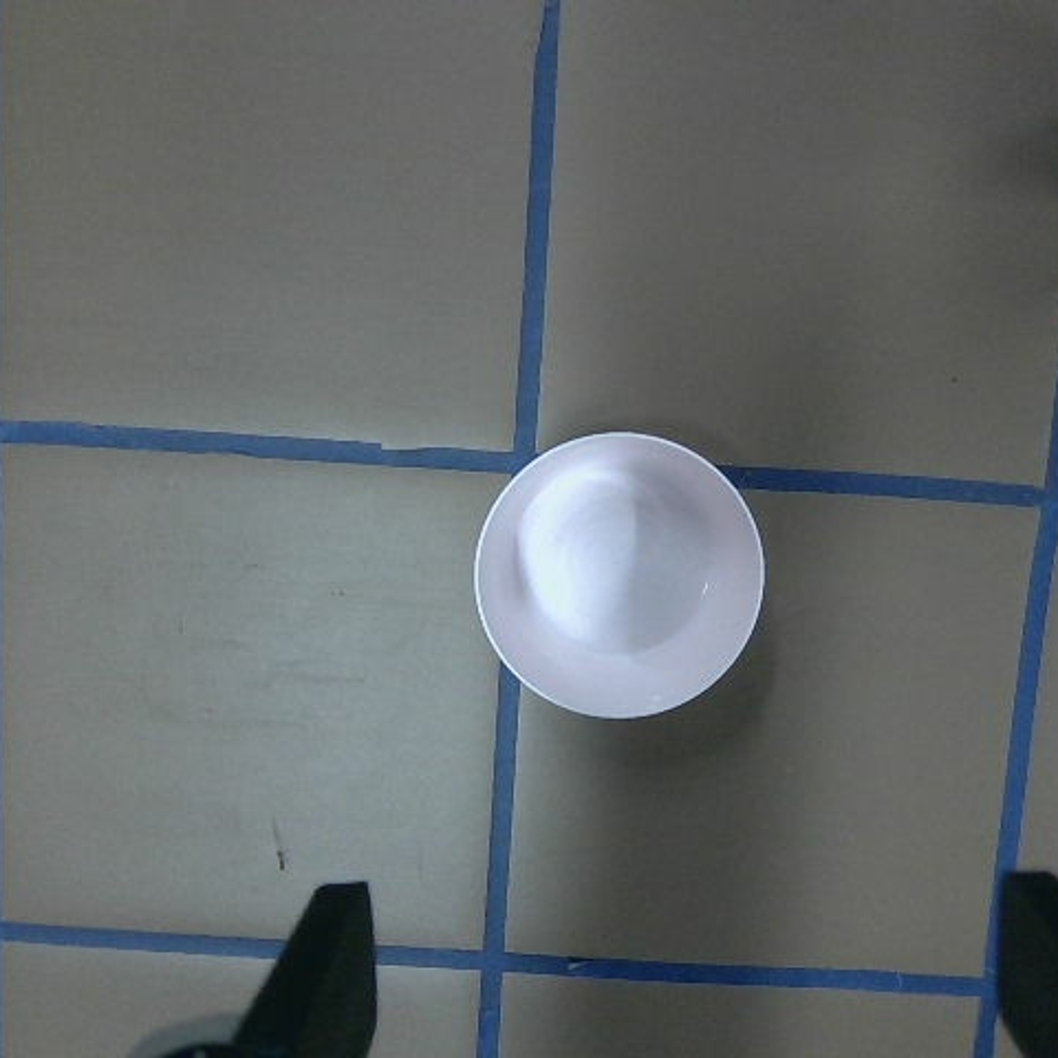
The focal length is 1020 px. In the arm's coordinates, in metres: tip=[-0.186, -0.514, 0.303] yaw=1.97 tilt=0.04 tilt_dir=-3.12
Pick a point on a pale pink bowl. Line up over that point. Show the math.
Pale pink bowl: at (620, 574)
Going straight down, the gripper lands at: (621, 608)
Offset right in the picture ≈ 0.000 m
Offset up in the picture ≈ 0.016 m
Picture right, in the arm's axes = (cos(yaw), sin(yaw)) = (cos(1.97), sin(1.97)) = (-0.389, 0.921)
Picture up, in the arm's axes = (-sin(yaw), cos(yaw)) = (-0.921, -0.389)
Move = offset right × picture right + offset up × picture up = 0.000 × (-0.389, 0.921) + 0.016 × (-0.921, -0.389) = (-0.015, -0.006) m
New position = tip + move = (-0.186, -0.514) + (-0.015, -0.006) = (-0.201, -0.520) m
Length of the move = √((-0.015)² + (-0.006)²) = 0.016 m
Lined up before the move (within 0.02 m)? 0.016 < 0.02, so yes
